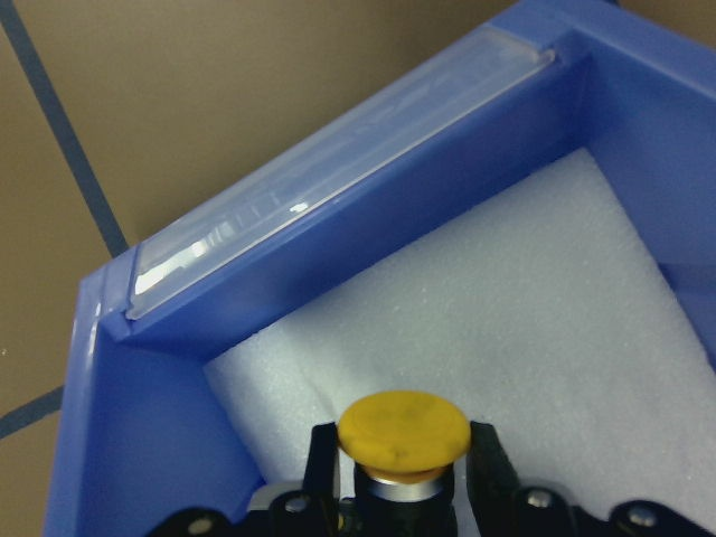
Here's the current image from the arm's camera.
What is the distance between the camera and pixel (126, 295)? Pixel (126, 295) sits about 7.3 inches away.
How far away does pixel (463, 279) sit from the point where this was shot? Close to 8.2 inches.
Depth to pixel (656, 425), please. I'd estimate 7.8 inches.
please estimate depth for pixel (75, 93) Pixel (75, 93) sits about 9.6 inches away.
Tell me how far it is between pixel (461, 172) and pixel (126, 295). Around 5.0 inches, point to point.
